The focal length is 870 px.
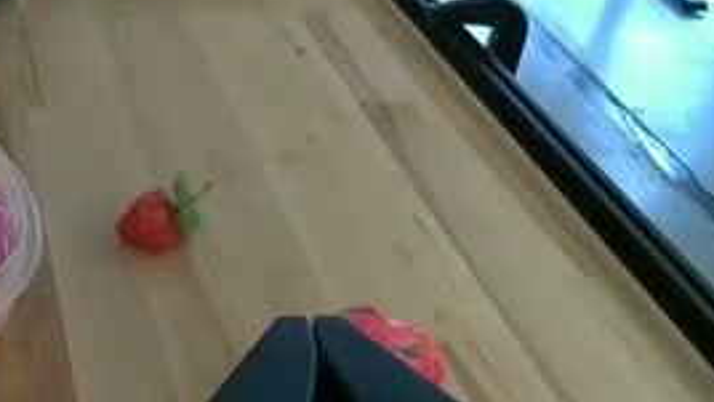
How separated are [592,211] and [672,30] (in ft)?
10.059

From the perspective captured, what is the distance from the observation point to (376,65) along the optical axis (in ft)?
2.226

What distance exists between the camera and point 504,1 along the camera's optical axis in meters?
0.722

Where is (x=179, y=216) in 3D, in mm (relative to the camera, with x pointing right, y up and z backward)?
(-95, -9, -457)

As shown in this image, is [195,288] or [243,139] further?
[243,139]

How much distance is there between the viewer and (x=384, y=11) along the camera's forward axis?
0.756 m

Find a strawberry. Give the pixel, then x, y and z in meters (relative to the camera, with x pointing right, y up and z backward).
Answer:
[155,216], at (-0.106, -0.008, -0.448)

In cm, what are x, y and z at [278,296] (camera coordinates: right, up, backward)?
(-4.2, -5.0, -45.2)

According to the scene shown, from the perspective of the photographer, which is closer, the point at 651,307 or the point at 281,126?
the point at 651,307

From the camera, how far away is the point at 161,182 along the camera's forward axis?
0.506m

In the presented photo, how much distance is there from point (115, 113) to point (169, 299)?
173 millimetres

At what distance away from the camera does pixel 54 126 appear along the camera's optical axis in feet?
1.729

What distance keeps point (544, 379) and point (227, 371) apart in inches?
6.29

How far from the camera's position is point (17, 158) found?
0.495 m

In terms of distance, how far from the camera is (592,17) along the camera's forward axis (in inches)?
132.75

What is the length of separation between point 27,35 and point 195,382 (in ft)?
1.107

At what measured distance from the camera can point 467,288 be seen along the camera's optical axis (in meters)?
0.490

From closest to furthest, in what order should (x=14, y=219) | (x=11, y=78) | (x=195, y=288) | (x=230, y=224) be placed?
(x=14, y=219) → (x=195, y=288) → (x=230, y=224) → (x=11, y=78)
